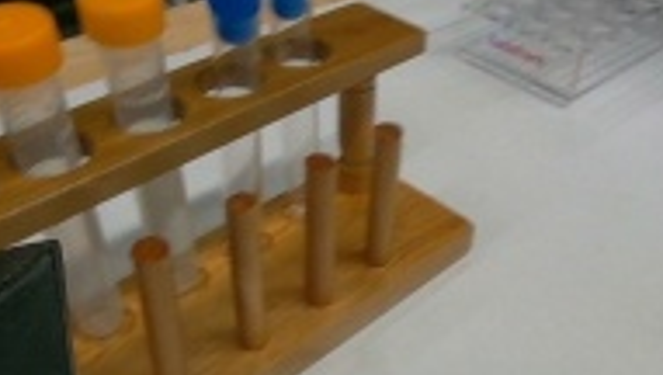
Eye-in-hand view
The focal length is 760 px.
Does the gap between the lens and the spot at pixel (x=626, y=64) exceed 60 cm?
no

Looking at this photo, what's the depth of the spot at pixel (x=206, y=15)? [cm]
It's 53.5 cm away.

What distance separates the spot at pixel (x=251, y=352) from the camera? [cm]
24.5 cm or so.

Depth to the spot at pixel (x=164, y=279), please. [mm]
About 198 mm from the camera.

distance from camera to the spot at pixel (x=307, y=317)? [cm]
Its depth is about 25.8 cm.

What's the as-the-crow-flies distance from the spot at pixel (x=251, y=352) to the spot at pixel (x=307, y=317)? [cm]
It's about 2.4 cm.

